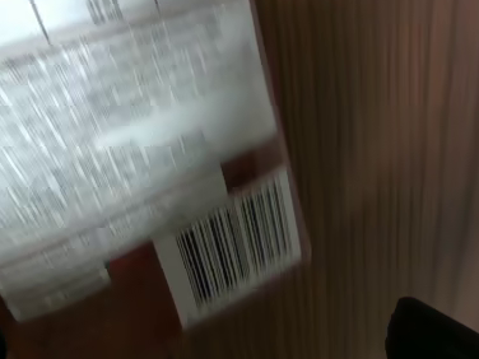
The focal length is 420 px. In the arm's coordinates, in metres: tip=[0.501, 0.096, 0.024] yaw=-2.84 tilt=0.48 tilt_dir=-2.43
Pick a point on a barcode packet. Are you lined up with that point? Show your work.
Barcode packet: pixel (103, 159)
Spot straight below the gripper: (183, 308)
Offset right in the picture ≈ -0.018 m
Offset up in the picture ≈ 0.038 m
Picture right, in the arm's axes = (cos(yaw), sin(yaw)) = (cos(-2.84), sin(-2.84)) = (-0.955, -0.297)
Picture up, in the arm's axes = (-sin(yaw), cos(yaw)) = (0.297, -0.955)
Move = offset right × picture right + offset up × picture up = -0.018 × (-0.955, -0.297) + 0.038 × (0.297, -0.955) = (0.028, -0.031) m
Target = tip + move = (0.501, 0.096) + (0.028, -0.031) = (0.529, 0.065) m
Distance to move = √(0.028² + (-0.031)²) = 0.042 m
Lined up (within 0.02 m)? 0.042 ≥ 0.02, so no
